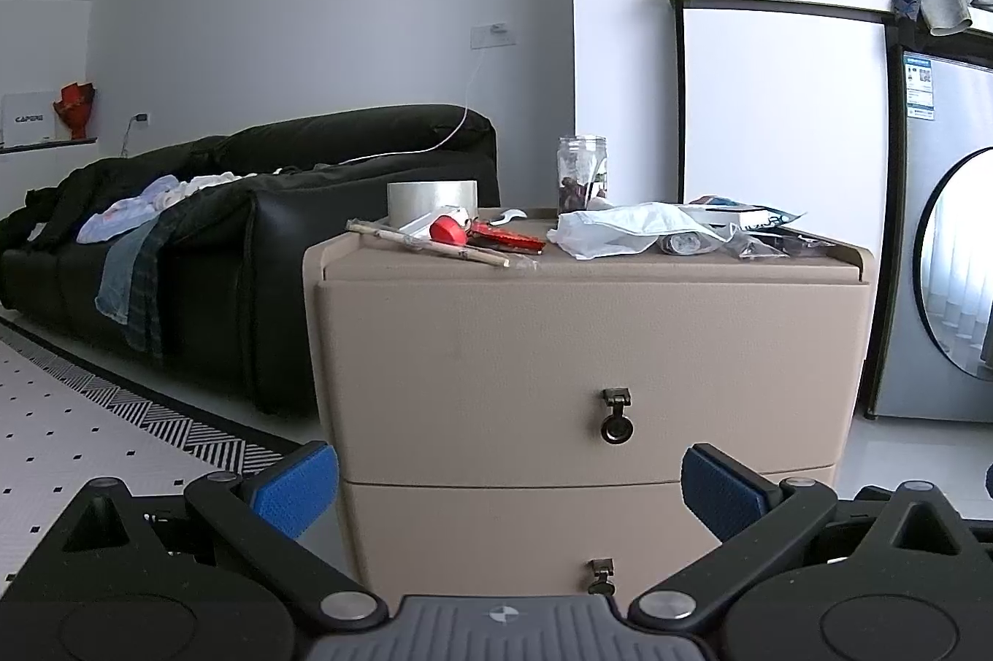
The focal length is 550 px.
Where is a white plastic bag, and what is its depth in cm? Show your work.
Position in the image: (611, 232)
Edges: (549, 239), (694, 221)
Span in the image = sqrt((694 - 549)^2 + (239 - 221)^2) = 146 px
Physical span: about 10.7 cm
Depth = focal length * physical span / span in the image = 550 * 10.7 / 146 = 40.3 cm
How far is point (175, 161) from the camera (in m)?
2.003
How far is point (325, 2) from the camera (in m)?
1.929
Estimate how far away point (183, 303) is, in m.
1.023
